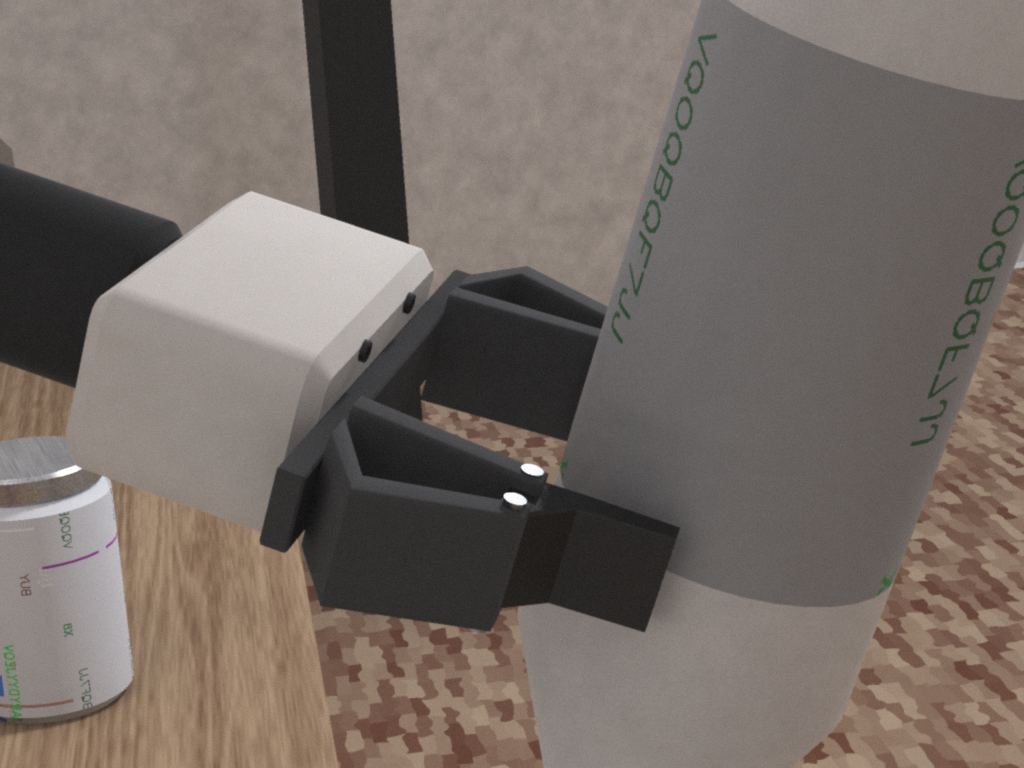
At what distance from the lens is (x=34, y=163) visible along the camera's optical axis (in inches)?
179.51

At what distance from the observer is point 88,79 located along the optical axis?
15.010 ft

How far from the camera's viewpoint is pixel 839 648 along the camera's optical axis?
0.444 metres

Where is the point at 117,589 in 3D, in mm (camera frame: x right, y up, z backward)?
(-207, -108, -1120)

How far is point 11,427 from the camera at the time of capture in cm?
166.0

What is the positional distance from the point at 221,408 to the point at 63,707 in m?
0.711

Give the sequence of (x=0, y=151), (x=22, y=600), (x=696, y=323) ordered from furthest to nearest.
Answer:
(x=22, y=600), (x=0, y=151), (x=696, y=323)

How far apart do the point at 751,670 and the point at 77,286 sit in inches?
6.49

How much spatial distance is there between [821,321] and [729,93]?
4.7 centimetres

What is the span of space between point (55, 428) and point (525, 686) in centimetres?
172.6

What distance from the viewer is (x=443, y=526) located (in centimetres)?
40.4

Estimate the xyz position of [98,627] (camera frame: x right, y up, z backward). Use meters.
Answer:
(-0.214, -0.126, -1.106)

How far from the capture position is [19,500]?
3.523ft

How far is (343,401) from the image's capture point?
1.456 feet

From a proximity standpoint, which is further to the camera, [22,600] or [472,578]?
[22,600]

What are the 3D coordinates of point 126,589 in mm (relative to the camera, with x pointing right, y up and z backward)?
(-233, -124, -1294)

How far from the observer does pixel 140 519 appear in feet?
4.665

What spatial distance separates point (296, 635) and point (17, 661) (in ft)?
0.566

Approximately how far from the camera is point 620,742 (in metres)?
0.449

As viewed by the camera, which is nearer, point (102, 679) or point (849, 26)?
point (849, 26)

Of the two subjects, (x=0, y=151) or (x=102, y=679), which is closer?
(x=0, y=151)

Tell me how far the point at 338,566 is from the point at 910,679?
2910mm

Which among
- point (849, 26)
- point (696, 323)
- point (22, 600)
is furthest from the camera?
point (22, 600)
